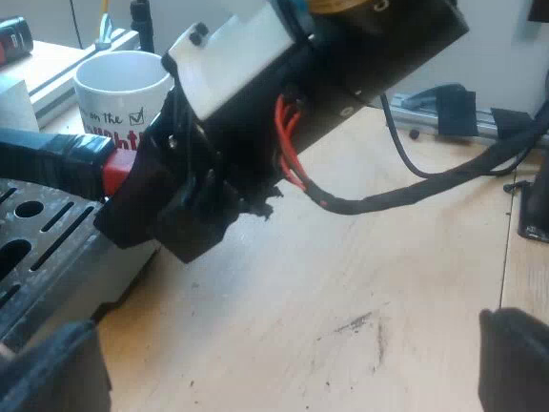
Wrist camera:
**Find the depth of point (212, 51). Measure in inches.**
around 10.0 inches

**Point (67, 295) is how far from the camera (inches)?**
around 13.7 inches

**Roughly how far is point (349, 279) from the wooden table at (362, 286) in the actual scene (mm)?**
around 11 millimetres

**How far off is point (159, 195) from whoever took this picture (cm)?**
around 27.5 centimetres

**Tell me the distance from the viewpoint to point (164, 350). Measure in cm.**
around 37.6 centimetres

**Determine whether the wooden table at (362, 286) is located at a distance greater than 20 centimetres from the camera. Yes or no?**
yes

